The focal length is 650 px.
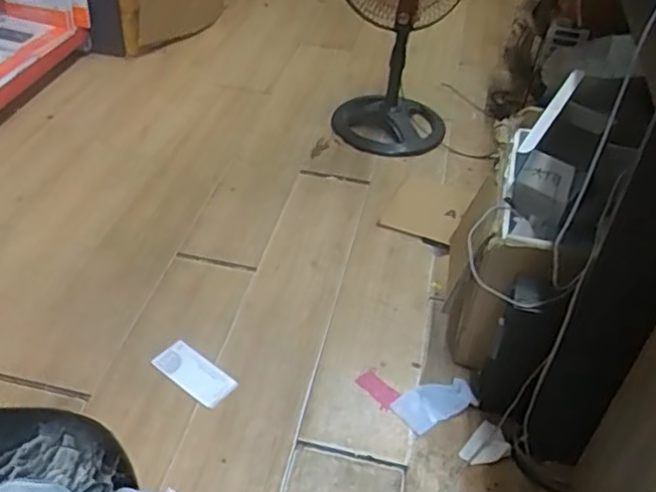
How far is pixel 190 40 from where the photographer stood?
7.696 ft

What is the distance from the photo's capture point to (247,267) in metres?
1.400

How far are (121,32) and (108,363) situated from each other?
1.255 meters

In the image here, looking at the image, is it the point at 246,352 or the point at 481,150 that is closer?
the point at 246,352

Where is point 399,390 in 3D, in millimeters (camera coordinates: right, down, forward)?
(128, 261, 1186)

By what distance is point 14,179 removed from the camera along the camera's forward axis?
1.601 metres

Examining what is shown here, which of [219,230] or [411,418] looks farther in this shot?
[219,230]

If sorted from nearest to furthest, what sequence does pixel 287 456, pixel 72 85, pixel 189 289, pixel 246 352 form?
pixel 287 456 → pixel 246 352 → pixel 189 289 → pixel 72 85

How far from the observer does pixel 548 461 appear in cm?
106.9

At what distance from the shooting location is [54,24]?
1.969 m

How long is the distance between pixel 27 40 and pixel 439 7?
1.249m

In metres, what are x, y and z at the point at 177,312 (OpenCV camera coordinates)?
(-0.304, 0.134, 1.302)

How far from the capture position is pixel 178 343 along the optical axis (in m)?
1.227

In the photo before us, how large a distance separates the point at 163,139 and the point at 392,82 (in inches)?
25.88

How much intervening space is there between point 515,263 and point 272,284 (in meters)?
0.547

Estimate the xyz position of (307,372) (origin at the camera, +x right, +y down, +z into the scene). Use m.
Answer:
(-0.038, 0.232, 1.199)

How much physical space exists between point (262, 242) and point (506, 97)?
898 millimetres

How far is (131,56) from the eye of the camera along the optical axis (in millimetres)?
2066

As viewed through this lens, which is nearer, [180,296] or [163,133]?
[180,296]

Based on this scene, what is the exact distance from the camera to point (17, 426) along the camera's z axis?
544 millimetres

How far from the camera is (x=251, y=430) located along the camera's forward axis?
1.121m

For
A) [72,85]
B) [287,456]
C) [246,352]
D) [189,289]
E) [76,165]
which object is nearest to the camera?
[287,456]

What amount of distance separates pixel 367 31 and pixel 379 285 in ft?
3.558
